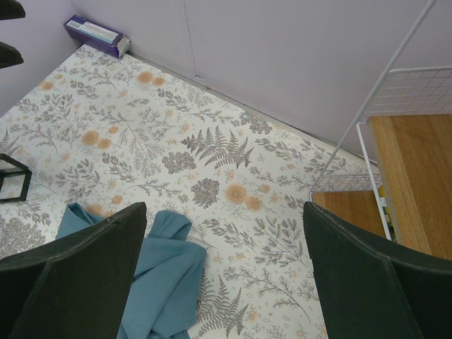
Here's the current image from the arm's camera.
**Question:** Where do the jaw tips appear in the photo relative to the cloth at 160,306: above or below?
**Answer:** above

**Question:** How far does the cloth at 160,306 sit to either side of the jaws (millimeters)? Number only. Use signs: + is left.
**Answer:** 97

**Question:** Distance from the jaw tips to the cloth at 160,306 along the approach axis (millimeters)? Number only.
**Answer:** 30

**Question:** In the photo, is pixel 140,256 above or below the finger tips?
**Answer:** below

